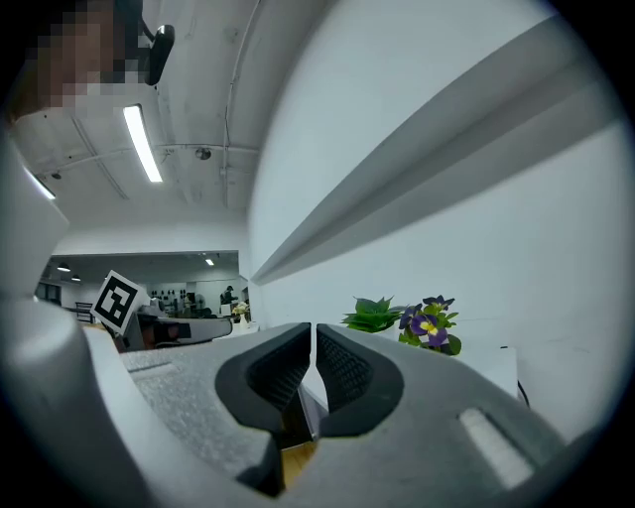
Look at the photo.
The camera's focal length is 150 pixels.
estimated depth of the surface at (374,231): 49 cm
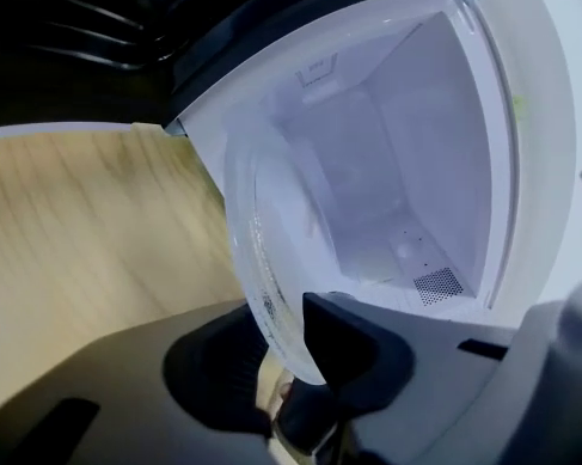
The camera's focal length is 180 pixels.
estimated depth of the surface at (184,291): 11 cm
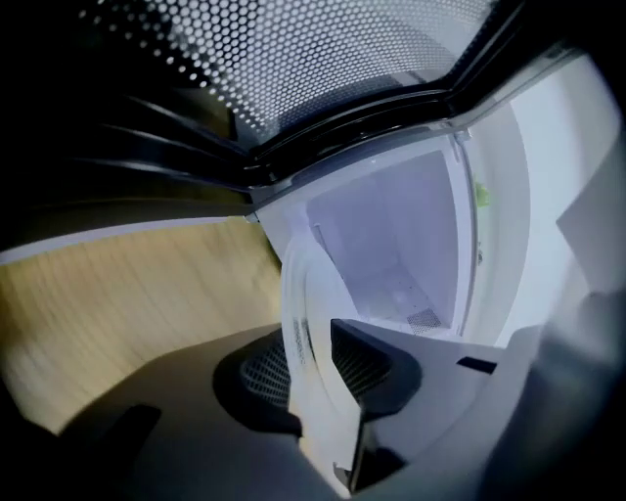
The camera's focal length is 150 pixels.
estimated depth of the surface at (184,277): 8 cm
